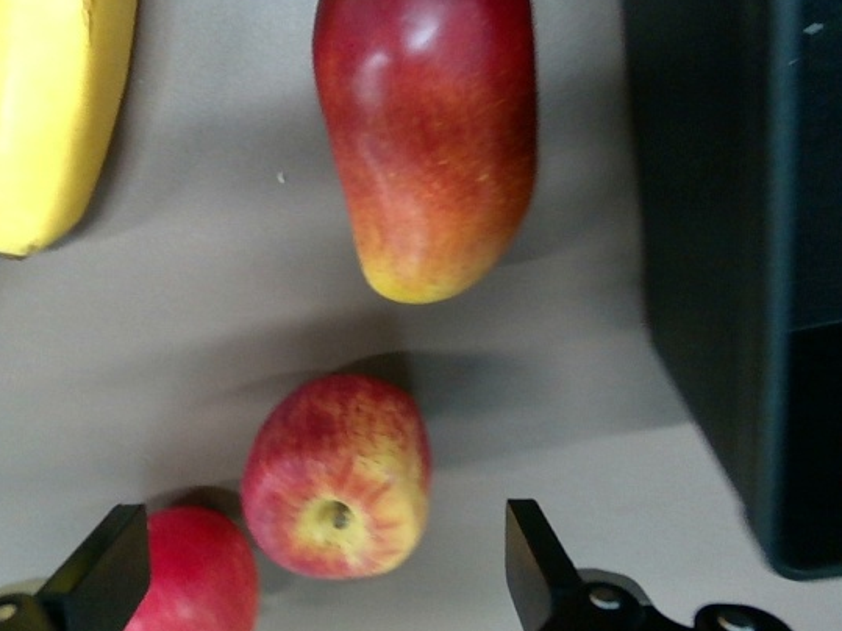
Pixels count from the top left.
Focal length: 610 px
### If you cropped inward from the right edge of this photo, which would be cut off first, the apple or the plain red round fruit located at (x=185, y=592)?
the apple

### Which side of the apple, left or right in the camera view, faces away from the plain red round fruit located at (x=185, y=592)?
right

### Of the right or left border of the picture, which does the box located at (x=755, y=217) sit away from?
left

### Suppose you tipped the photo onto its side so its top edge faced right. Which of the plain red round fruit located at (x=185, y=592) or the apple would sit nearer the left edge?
the plain red round fruit

